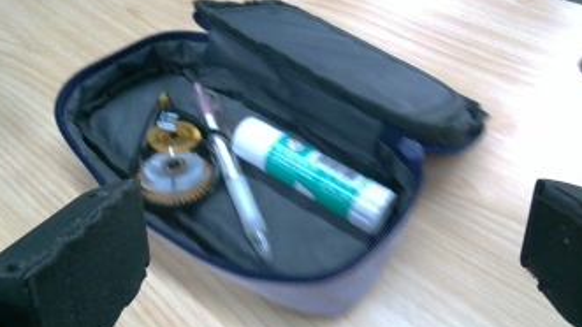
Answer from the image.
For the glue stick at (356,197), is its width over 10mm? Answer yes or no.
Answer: Yes.
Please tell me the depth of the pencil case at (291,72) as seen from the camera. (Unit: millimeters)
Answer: I'd estimate 236mm.
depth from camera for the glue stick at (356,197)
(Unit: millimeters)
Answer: 197mm, roughly.
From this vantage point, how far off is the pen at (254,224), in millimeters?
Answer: Around 209mm.
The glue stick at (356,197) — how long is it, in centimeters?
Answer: Somewhere around 9.9cm.
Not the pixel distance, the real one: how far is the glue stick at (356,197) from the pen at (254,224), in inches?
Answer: About 2.3in, straight-line.
